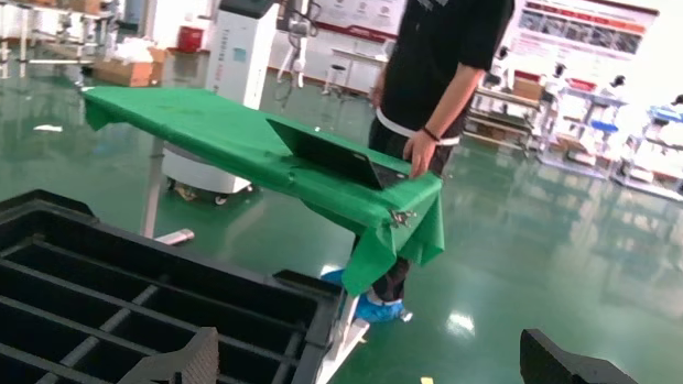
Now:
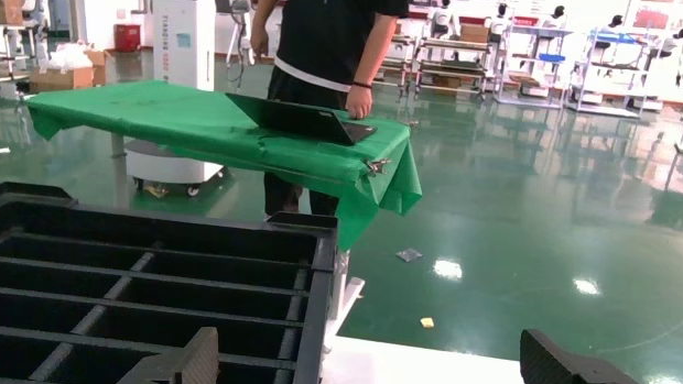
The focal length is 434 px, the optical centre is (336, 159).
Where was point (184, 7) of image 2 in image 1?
[246, 24]
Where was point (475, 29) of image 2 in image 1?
[528, 85]
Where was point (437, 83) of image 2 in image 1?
[481, 132]
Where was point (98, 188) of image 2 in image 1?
[133, 181]
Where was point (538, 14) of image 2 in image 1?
[596, 80]
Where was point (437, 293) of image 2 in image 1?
[444, 352]
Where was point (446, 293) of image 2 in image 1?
[453, 354]
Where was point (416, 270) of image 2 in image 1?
[426, 322]
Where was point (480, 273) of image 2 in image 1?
[493, 338]
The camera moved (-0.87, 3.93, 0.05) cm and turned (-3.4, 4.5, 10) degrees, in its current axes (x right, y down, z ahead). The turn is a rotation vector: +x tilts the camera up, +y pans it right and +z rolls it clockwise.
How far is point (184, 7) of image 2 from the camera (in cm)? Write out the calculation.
Same point in image 1: (246, 24)
Lens distortion: small
Corrected for the turn = (246, 24) rotated by (3.4, -4.5, -10) degrees = (182, 14)
Parallax in y = 14 − 7 = 7 px, too small to triangulate
Depth ≈ 227.6 cm
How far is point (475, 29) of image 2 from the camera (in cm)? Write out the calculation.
Same point in image 1: (528, 85)
Lens distortion: small
Corrected for the turn = (528, 85) rotated by (3.4, -4.5, -10) degrees = (474, 32)
Parallax in y = 32 − 29 = 3 px, too small to triangulate
Depth ≈ 639.5 cm
